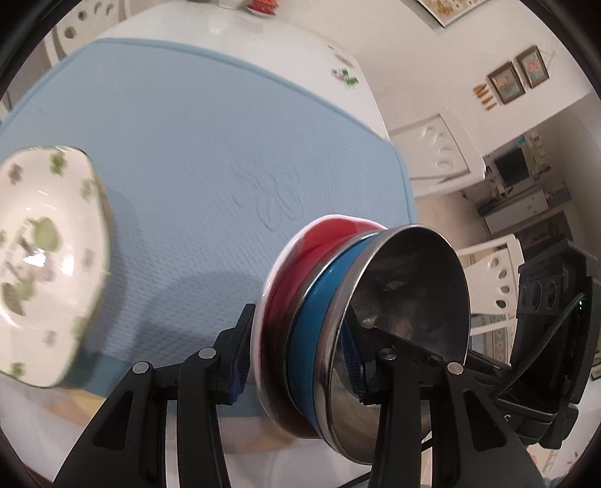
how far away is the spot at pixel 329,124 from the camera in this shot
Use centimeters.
About 35.6 cm
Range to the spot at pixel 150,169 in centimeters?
About 18.5 cm
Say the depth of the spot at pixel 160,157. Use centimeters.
About 19.4 cm
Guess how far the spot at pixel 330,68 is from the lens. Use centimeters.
About 50.8 cm
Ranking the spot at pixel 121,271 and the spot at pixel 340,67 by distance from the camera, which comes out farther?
The spot at pixel 340,67
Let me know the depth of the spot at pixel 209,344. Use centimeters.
About 17.1 cm
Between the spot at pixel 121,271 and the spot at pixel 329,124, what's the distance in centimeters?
About 37.3 cm
